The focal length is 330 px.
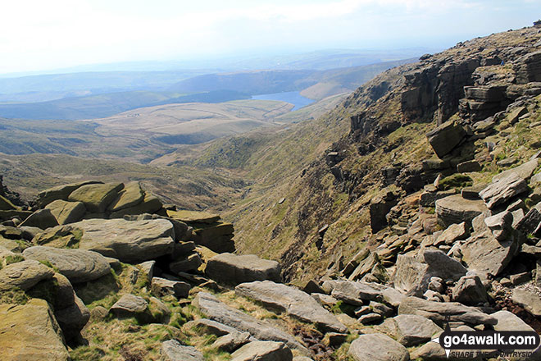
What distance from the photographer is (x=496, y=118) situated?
35000mm

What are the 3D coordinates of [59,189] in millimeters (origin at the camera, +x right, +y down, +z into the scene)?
(-21367, 871, 33156)

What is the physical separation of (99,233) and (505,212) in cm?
2443

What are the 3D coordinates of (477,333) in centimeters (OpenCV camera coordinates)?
(766, 566, 1212)

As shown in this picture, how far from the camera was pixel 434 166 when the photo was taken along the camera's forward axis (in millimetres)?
32781

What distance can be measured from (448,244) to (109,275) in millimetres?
19498

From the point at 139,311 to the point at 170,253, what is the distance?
843 centimetres

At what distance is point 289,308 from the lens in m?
16.7

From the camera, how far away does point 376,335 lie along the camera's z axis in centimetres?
1338

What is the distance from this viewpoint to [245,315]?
15.8m

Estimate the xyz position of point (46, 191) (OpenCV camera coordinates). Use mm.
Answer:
(-22888, 1130, 33438)

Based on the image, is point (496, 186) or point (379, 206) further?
point (379, 206)

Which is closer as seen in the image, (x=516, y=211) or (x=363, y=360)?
(x=363, y=360)

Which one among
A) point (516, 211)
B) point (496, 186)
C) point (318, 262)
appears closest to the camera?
point (516, 211)

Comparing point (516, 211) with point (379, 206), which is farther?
point (379, 206)

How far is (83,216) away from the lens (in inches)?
1176

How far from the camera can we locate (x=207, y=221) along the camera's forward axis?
3522 cm

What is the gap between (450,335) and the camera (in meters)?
12.3

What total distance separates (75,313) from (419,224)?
78.0 ft

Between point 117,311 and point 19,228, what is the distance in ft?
47.0

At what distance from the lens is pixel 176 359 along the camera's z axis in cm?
1152

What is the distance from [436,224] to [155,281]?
19175mm

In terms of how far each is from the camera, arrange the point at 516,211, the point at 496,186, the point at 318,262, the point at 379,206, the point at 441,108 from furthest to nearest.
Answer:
1. the point at 441,108
2. the point at 318,262
3. the point at 379,206
4. the point at 496,186
5. the point at 516,211
